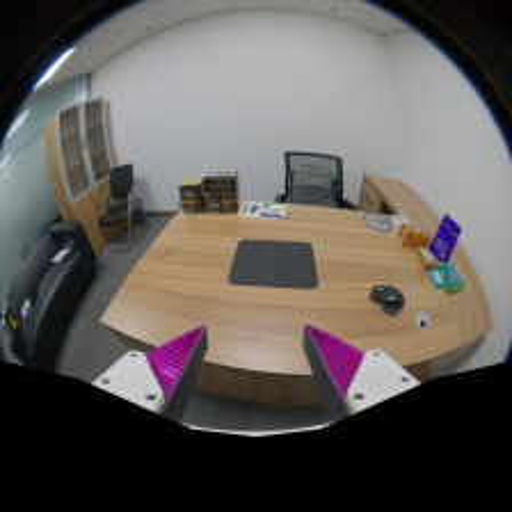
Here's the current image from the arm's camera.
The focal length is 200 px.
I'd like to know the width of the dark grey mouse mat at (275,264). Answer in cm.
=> 25.9 centimetres
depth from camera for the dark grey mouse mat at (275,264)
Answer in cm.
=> 61.8 centimetres
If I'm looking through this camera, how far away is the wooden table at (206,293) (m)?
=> 0.536 metres
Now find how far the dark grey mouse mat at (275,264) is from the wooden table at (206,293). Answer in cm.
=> 22.7 centimetres
